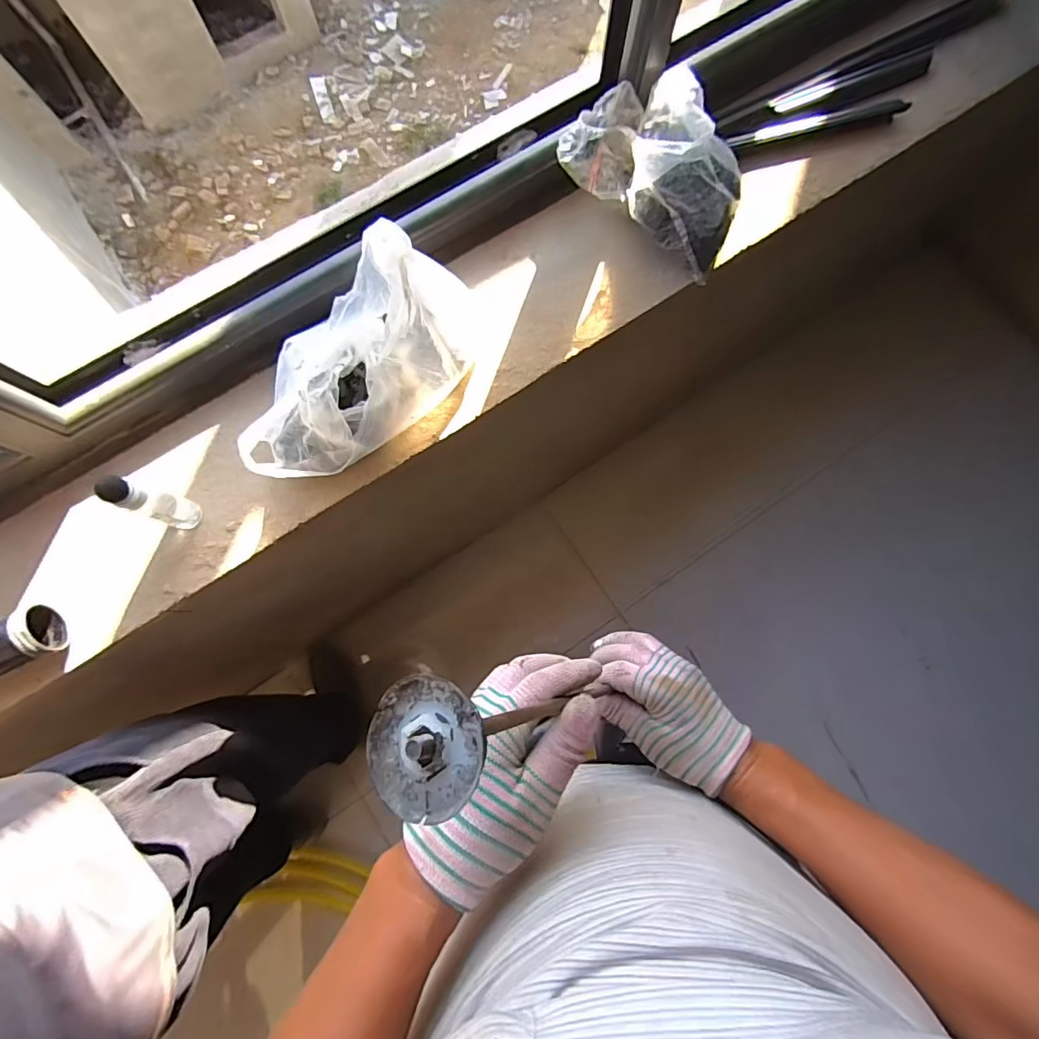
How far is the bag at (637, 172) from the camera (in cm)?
66.5
